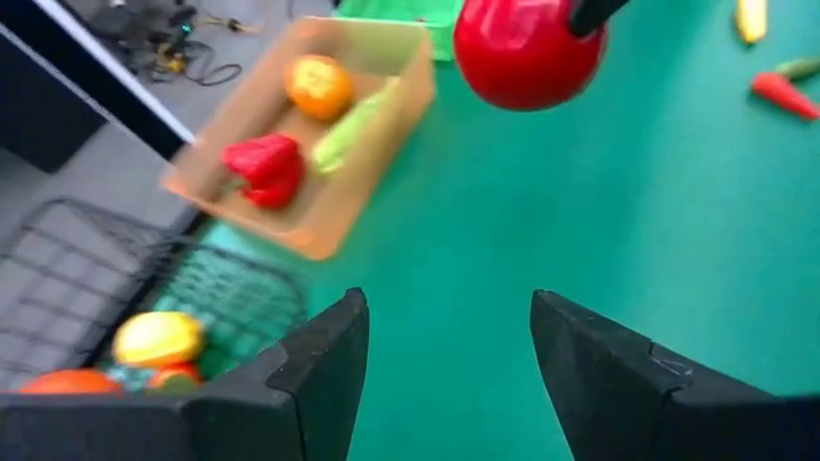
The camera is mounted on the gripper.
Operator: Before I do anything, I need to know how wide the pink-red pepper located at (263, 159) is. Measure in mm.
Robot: 61 mm
